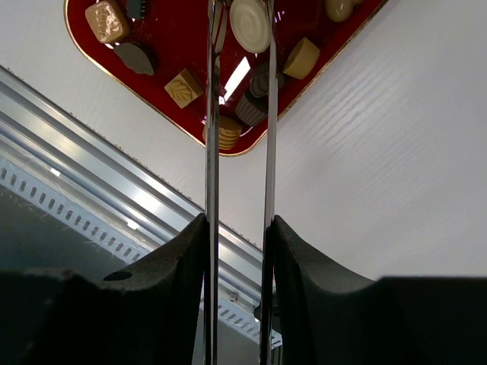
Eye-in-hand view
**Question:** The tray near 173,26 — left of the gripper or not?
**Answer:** yes

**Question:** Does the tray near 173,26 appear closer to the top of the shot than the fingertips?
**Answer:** yes

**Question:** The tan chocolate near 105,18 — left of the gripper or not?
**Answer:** yes

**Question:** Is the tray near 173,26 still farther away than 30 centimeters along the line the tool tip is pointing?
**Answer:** no

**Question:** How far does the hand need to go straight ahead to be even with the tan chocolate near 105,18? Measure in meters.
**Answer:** 0.143 meters

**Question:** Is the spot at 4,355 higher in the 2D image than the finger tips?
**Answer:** no

